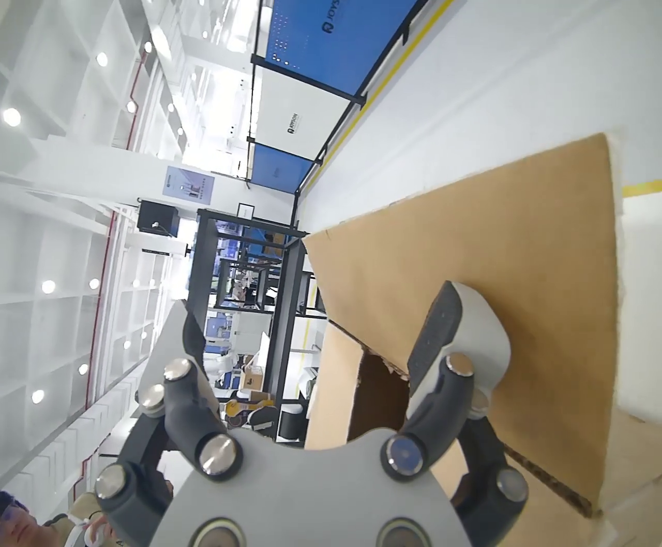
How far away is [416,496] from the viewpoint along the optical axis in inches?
2.24

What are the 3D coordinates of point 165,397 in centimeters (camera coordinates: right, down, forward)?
(-4.4, 3.6, 6.7)

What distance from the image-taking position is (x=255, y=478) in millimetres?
58

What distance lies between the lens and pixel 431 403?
0.07 m

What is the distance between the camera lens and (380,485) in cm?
5.7

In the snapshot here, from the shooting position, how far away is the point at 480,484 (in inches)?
2.51

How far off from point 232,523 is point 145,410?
3.8 cm

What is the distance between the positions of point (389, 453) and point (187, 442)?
0.158 feet

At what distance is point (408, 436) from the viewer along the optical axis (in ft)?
0.20

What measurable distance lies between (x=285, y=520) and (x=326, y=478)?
0.01 metres

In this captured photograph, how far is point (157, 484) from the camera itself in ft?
0.20

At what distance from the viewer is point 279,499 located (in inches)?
2.20

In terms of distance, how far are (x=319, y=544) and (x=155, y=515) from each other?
0.134 ft

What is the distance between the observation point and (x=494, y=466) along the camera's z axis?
6.5cm

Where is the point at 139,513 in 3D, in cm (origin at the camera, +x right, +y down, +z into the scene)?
(-4.6, 6.0, 5.5)

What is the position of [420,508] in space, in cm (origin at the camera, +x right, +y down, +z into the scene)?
(2.2, 5.7, 5.6)

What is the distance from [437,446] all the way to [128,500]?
0.08 metres
